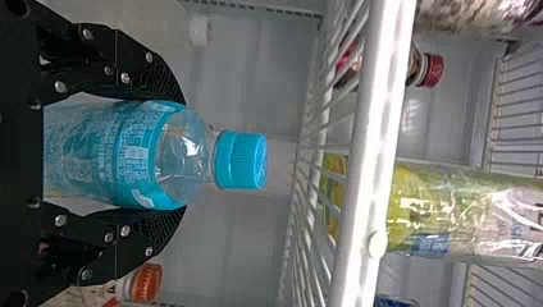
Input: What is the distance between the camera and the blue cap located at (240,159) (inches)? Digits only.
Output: 5.7
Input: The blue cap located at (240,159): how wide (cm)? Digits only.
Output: 3.0
